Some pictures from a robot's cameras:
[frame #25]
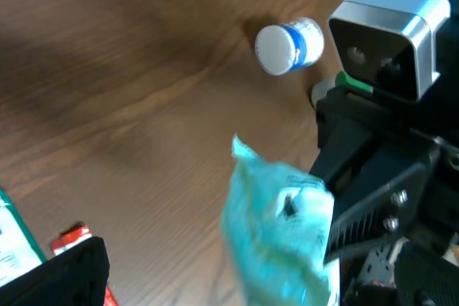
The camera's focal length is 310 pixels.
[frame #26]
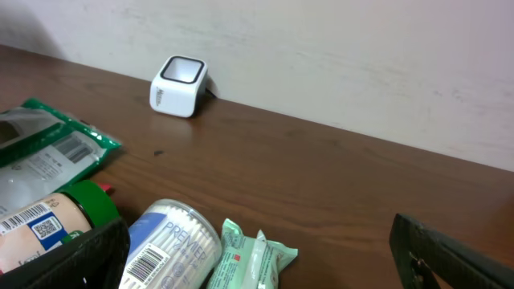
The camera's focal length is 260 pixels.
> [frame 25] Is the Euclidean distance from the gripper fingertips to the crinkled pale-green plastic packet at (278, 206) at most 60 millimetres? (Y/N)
Y.
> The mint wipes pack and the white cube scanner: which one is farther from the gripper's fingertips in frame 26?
The white cube scanner.
